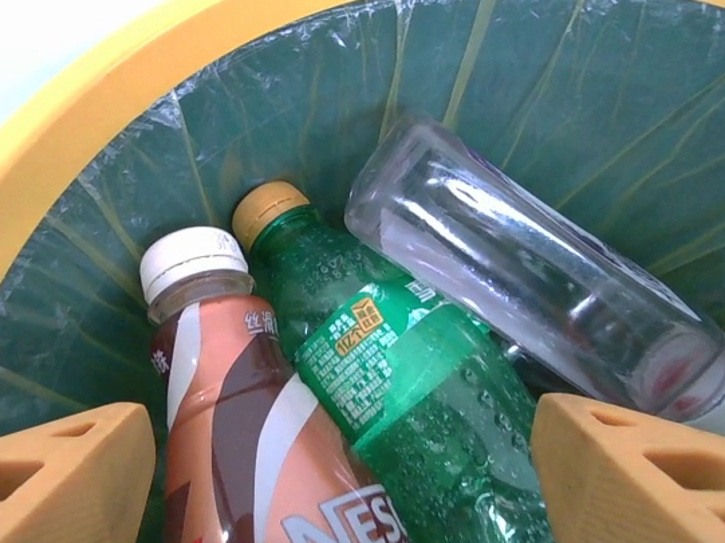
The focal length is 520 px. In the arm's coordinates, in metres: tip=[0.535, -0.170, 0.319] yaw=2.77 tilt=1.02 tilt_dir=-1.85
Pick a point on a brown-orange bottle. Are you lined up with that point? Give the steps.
Brown-orange bottle: pixel (232, 435)
Spot straight below the gripper: (359, 454)
Offset right in the image ≈ -0.028 m
Offset up in the image ≈ 0.003 m
Image right, in the arm's axes = (cos(yaw), sin(yaw)) = (cos(2.77), sin(2.77)) = (-0.932, 0.363)
Image up, in the arm's axes = (-sin(yaw), cos(yaw)) = (-0.363, -0.932)
Move = offset right × image right + offset up × image up = -0.028 × (-0.932, 0.363) + 0.003 × (-0.363, -0.932) = (0.025, -0.013) m
Goal = tip + move = (0.535, -0.170) + (0.025, -0.013) = (0.560, -0.183) m
Distance to move = √(0.025² + (-0.013)²) = 0.028 m
Lined up (within 0.02 m)? 0.028 ≥ 0.02, so no
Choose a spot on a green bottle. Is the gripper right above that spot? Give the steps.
Green bottle: pixel (413, 394)
Spot straight below the gripper: (359, 454)
Offset right in the image ≈ 0.014 m
Offset up in the image ≈ 0.014 m
Image right, in the arm's axes = (cos(yaw), sin(yaw)) = (cos(2.77), sin(2.77)) = (-0.932, 0.363)
Image up, in the arm's axes = (-sin(yaw), cos(yaw)) = (-0.363, -0.932)
Move = offset right × image right + offset up × image up = 0.014 × (-0.932, 0.363) + 0.014 × (-0.363, -0.932) = (-0.018, -0.008) m
Goal = tip + move = (0.535, -0.170) + (-0.018, -0.008) = (0.517, -0.178) m
Distance to move = √((-0.018)² + (-0.008)²) = 0.01970 m
Lined up (within 0.02 m)? 0.01970 < 0.02, so yes
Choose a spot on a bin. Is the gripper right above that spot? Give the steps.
Bin: pixel (71, 113)
Spot straight below the gripper: (359, 454)
Offset right in the image ≈ -0.070 m
Offset up in the image ≈ 0.078 m
Image right, in the arm's axes = (cos(yaw), sin(yaw)) = (cos(2.77), sin(2.77)) = (-0.932, 0.363)
Image up, in the arm's axes = (-sin(yaw), cos(yaw)) = (-0.363, -0.932)
Move = offset right × image right + offset up × image up = -0.070 × (-0.932, 0.363) + 0.078 × (-0.363, -0.932) = (0.037, -0.098) m
Goal = tip + move = (0.535, -0.170) + (0.037, -0.098) = (0.572, -0.268) m
Distance to move = √(0.037² + (-0.098)²) = 0.105 m
Lined up (within 0.02 m)? 0.105 ≥ 0.02, so no
